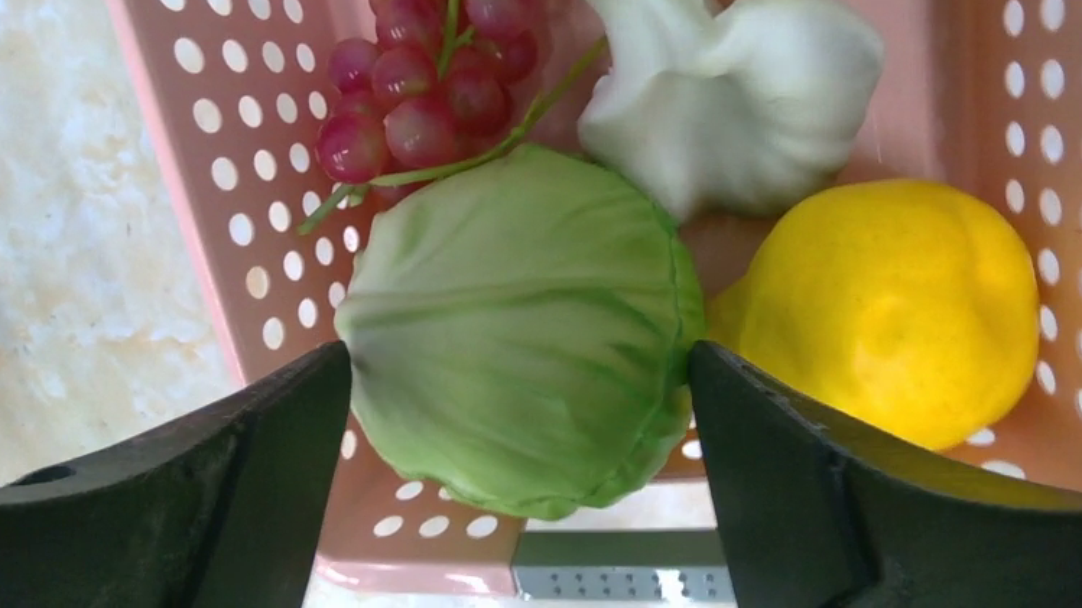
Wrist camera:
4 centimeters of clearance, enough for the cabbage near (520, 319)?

No

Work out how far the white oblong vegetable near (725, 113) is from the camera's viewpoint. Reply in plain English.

I'd say 16.1 centimeters.

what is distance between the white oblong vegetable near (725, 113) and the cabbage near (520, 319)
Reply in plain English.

Around 7.7 centimeters, point to point.

